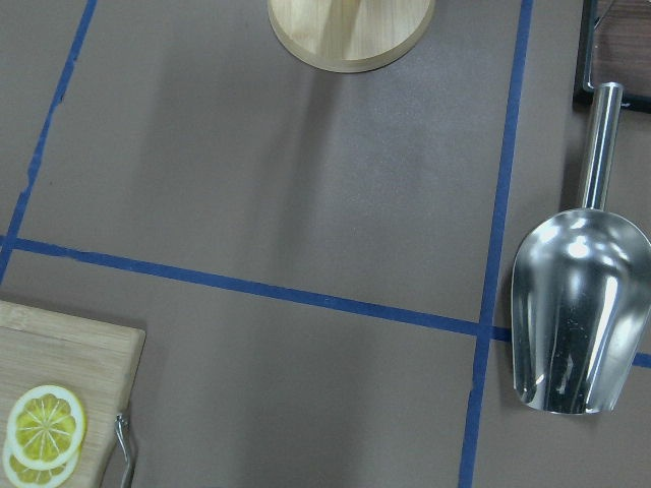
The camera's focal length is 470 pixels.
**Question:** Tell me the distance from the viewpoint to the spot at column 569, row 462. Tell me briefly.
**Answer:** The spot at column 569, row 462 sits 33.9 cm from the camera.

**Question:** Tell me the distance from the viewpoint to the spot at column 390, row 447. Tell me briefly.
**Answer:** The spot at column 390, row 447 sits 34.9 cm from the camera.

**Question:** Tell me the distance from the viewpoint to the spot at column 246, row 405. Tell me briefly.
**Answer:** The spot at column 246, row 405 sits 36.1 cm from the camera.

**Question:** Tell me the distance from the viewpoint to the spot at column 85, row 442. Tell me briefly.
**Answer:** The spot at column 85, row 442 sits 34.6 cm from the camera.

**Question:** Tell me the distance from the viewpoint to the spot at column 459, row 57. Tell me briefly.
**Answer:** The spot at column 459, row 57 sits 41.0 cm from the camera.

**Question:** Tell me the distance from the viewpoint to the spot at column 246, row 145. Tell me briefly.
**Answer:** The spot at column 246, row 145 sits 40.5 cm from the camera.

